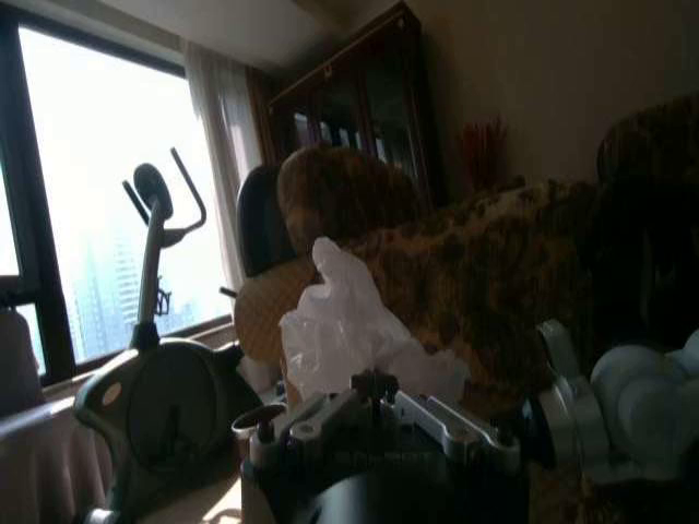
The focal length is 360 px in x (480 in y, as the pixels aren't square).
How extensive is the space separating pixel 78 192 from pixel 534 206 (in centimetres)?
287.6

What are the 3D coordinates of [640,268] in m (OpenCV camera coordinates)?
(1.448, 0.008, 1.774)

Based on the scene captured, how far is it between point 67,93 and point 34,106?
0.741ft

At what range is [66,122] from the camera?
8.046ft

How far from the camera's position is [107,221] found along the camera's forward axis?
2.566 metres

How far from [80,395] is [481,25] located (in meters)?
3.150

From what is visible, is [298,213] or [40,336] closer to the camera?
[298,213]

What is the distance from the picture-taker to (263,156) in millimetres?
3586

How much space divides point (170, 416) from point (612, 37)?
3258 millimetres

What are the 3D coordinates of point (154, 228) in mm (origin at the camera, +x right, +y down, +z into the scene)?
(-1056, -148, 1879)

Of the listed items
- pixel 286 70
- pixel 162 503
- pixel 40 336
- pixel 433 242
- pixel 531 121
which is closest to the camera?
pixel 433 242

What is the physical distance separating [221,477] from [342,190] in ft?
3.978

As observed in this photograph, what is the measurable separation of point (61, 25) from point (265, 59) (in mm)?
1589

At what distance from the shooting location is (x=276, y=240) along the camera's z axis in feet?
3.883

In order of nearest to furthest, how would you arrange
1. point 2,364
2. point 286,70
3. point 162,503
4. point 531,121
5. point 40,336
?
1. point 162,503
2. point 2,364
3. point 40,336
4. point 531,121
5. point 286,70

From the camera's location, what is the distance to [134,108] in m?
2.870

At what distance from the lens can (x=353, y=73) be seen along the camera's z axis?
3.068 m

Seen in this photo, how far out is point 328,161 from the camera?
1.208 m

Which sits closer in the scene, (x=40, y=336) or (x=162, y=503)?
(x=162, y=503)

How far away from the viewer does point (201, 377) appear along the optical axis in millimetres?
1956

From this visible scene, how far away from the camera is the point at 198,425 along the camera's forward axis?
1.875 metres

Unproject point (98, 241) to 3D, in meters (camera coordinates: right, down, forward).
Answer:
(-1.805, -0.128, 2.505)

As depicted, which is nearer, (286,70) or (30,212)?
(30,212)
